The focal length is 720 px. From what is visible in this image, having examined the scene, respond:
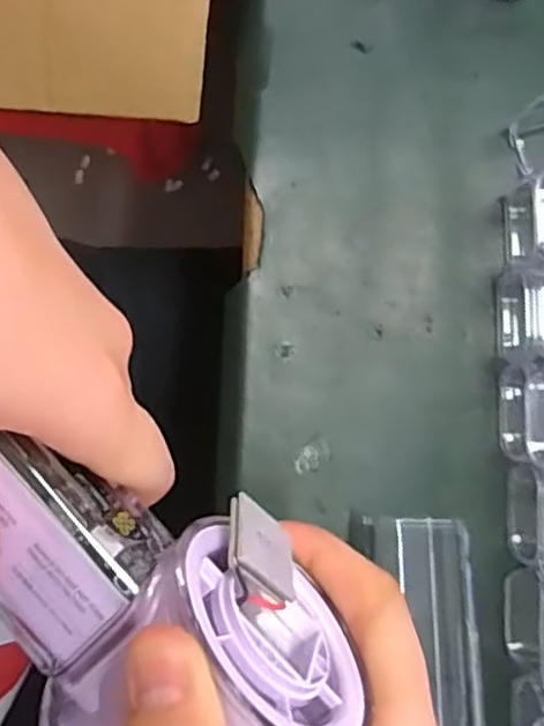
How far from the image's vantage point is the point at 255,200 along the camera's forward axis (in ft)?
1.06

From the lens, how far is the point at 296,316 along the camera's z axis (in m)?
0.32

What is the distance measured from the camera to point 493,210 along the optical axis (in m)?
0.34

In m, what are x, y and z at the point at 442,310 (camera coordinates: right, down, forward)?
(0.075, -0.025, 0.330)

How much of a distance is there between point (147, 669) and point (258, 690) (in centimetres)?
2.9

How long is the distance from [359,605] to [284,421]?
0.13m

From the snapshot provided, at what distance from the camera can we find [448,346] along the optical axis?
1.080ft

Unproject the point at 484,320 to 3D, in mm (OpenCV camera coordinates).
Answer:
(93, -21, 332)

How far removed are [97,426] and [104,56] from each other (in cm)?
24.4

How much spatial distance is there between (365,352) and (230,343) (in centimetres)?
6.0

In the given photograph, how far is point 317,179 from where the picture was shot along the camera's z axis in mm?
330

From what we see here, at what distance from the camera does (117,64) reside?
34.3cm

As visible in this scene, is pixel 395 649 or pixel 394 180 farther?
pixel 394 180

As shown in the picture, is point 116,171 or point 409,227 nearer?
point 409,227

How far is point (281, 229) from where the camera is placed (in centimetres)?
32.5

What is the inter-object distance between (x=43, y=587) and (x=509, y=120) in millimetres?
284

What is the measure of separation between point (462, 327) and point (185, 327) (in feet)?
0.72

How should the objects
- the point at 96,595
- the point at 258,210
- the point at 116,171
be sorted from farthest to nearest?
1. the point at 116,171
2. the point at 258,210
3. the point at 96,595

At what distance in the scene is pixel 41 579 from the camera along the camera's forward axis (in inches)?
6.73

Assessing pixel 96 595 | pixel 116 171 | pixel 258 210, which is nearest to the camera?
pixel 96 595

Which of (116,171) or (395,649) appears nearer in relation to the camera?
(395,649)

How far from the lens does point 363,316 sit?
325mm

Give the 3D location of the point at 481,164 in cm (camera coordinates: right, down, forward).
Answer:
(9.6, -9.3, 33.7)
